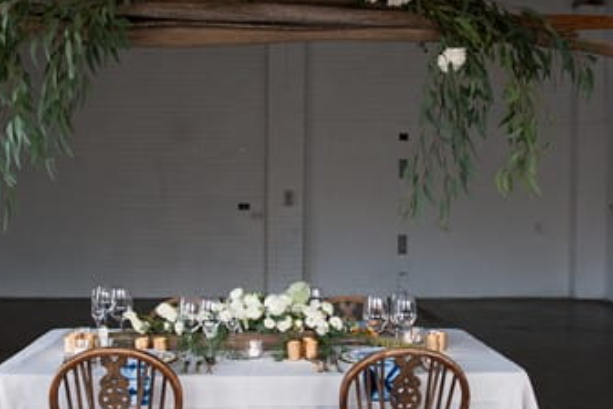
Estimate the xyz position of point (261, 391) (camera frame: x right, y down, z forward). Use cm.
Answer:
(-15, 63, 255)

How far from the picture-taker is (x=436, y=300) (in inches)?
386

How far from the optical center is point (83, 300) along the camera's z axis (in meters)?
9.53

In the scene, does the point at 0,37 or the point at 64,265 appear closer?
the point at 0,37

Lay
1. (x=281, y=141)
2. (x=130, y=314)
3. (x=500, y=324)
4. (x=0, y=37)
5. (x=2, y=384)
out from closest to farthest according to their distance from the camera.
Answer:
(x=0, y=37), (x=2, y=384), (x=130, y=314), (x=500, y=324), (x=281, y=141)

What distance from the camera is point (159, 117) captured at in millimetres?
9657

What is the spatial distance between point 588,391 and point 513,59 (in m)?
3.77

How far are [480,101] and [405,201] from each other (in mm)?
532

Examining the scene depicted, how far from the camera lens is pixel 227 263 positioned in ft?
31.8

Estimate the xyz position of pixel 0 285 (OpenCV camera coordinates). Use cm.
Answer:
(-390, 104, 964)

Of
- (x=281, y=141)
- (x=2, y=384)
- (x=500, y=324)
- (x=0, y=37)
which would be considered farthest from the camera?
(x=281, y=141)

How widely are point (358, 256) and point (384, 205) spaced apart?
29.0 inches

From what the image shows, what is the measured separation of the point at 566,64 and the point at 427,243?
772 centimetres

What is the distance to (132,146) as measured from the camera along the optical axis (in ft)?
31.6

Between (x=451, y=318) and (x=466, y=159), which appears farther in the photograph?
(x=451, y=318)

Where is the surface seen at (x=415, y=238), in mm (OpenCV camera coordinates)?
(1401, 438, 9903)

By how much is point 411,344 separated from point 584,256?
793 cm

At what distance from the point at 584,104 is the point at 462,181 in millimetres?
8313

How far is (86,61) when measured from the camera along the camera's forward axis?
6.93 ft

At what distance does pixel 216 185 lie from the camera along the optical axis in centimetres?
969

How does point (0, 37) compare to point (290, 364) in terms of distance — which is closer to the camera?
point (0, 37)

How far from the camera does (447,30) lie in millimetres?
2277

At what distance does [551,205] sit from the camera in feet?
33.3
